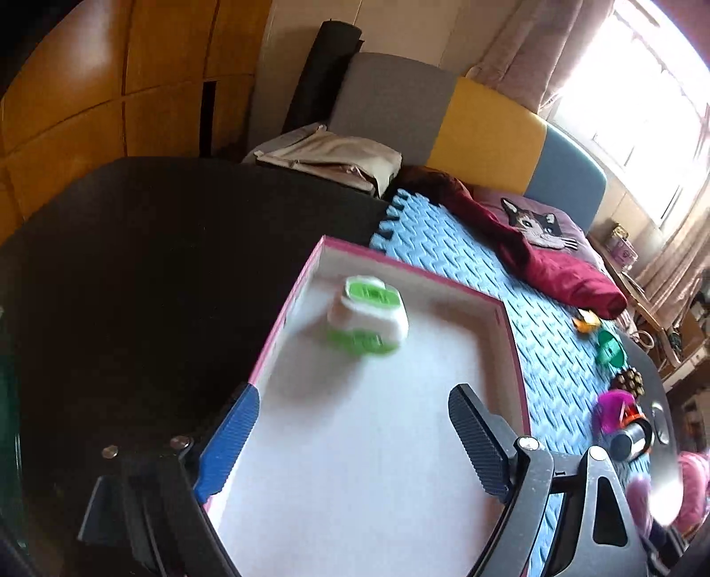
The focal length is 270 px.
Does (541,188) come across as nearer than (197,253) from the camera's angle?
No

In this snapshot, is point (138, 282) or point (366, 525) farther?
point (138, 282)

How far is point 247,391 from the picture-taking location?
104 mm

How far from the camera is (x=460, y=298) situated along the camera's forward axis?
9.68 inches

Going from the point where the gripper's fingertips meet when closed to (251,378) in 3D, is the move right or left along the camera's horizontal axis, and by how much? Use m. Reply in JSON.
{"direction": "left", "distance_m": 0.054}

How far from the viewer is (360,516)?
0.125 m

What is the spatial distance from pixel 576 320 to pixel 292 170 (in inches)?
23.01

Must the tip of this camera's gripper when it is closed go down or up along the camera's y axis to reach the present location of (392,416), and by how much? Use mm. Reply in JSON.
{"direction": "down", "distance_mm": 37}

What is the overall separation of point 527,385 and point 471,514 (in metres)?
0.144

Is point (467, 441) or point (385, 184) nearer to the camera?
point (467, 441)

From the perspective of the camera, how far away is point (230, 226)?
0.977 feet

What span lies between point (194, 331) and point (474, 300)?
0.257 m

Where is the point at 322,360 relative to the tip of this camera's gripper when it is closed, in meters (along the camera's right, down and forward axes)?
(-0.021, 0.000, 0.058)

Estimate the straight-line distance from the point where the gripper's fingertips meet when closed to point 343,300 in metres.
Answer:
0.053

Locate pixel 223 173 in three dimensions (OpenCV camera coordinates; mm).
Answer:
(-224, -239, 394)

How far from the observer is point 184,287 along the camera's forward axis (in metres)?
0.227

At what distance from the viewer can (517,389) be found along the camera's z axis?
0.182 meters

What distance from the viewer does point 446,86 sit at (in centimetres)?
65.4

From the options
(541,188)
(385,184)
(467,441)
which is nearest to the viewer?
(467,441)

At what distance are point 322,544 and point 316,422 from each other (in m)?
0.078

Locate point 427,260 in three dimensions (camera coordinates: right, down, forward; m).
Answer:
(0.088, -0.059, 0.309)

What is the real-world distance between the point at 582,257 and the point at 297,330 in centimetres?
77.5

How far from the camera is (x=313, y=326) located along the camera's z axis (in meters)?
0.205

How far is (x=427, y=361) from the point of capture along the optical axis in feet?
0.686

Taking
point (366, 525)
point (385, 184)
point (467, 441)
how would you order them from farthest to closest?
point (385, 184)
point (366, 525)
point (467, 441)

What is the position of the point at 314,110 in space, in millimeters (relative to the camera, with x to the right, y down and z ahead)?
(-141, -748, 812)

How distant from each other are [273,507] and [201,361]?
0.123 m
